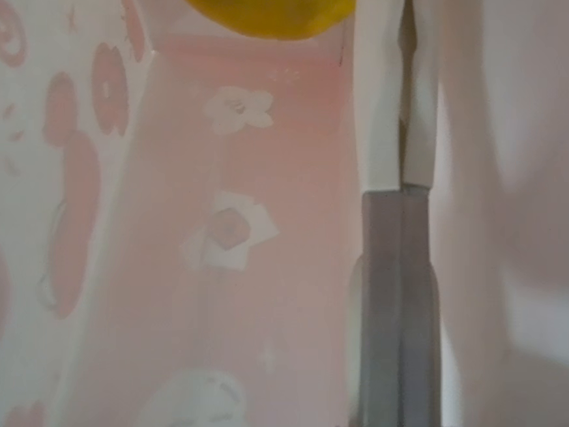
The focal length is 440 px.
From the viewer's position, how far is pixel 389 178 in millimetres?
84

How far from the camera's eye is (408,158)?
3.29 inches

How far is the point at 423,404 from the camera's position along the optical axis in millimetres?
77

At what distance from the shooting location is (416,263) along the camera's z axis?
0.275 feet

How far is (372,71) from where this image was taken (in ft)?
0.280

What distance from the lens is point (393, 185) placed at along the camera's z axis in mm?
84

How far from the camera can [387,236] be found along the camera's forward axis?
85mm
